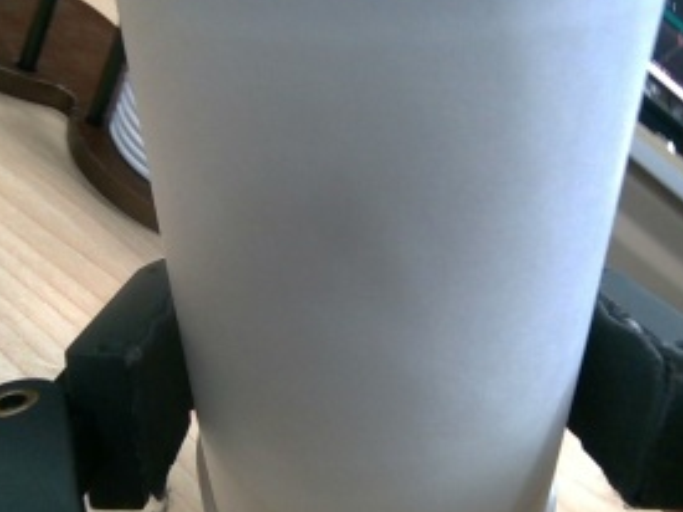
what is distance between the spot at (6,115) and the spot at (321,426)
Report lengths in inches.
8.5
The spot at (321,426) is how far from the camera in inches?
2.5
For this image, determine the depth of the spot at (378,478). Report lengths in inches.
2.6
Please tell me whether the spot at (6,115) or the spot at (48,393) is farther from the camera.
spot at (6,115)
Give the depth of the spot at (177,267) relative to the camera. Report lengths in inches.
2.6
